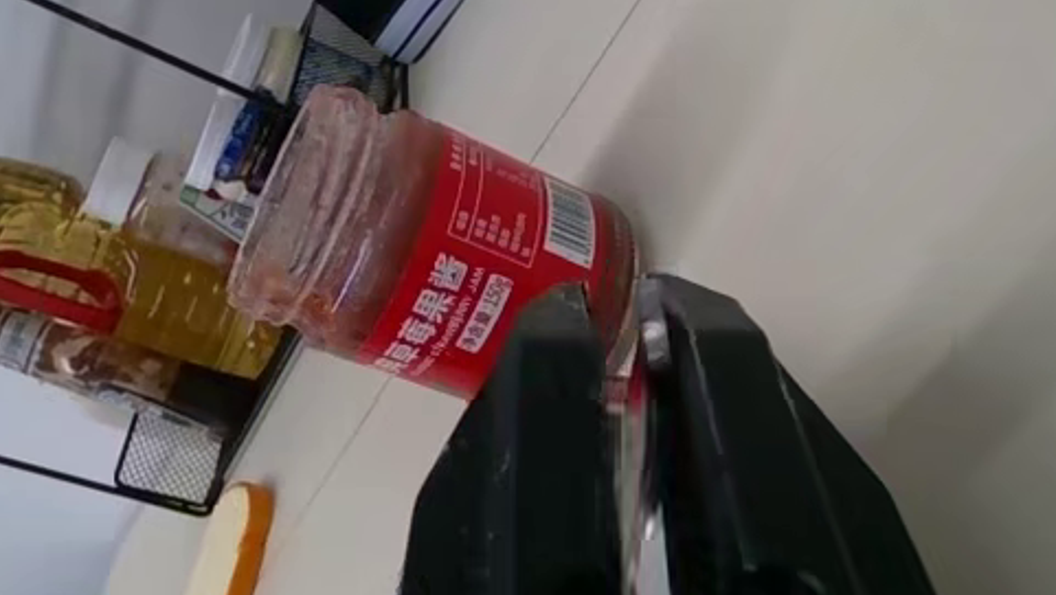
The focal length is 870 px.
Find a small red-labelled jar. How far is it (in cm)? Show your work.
Pixel: (400, 244)
Edges: (401, 374), (487, 148)
Size in pixels = sqrt((487 - 401)^2 + (374 - 148)^2) = 242 px
Actual size: about 5.3 cm
Depth = focal length * actual size / size in pixels = 870 * 5.3 / 242 = 19.1 cm
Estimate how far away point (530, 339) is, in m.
0.080
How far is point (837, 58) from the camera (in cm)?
17.0
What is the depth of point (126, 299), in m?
0.541
